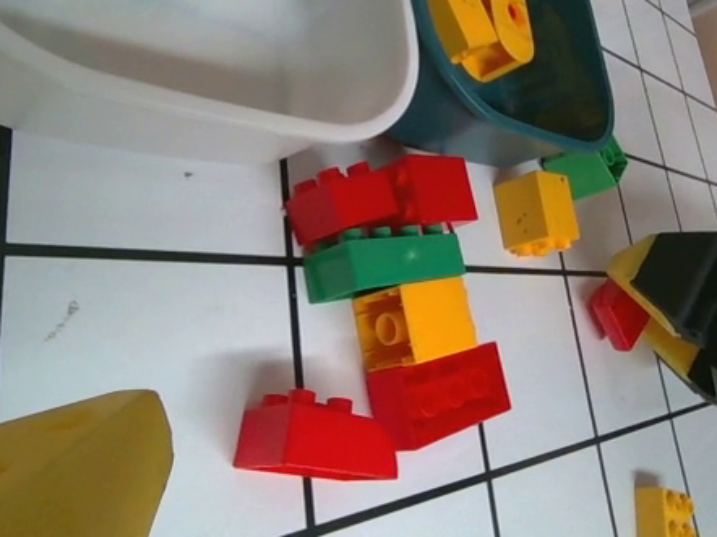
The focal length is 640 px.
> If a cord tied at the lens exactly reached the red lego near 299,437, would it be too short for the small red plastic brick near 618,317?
Yes.
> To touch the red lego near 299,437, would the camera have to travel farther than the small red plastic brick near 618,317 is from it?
No.
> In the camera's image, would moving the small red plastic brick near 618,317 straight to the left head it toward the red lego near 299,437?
Yes.
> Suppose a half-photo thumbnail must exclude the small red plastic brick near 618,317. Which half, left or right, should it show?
Left.
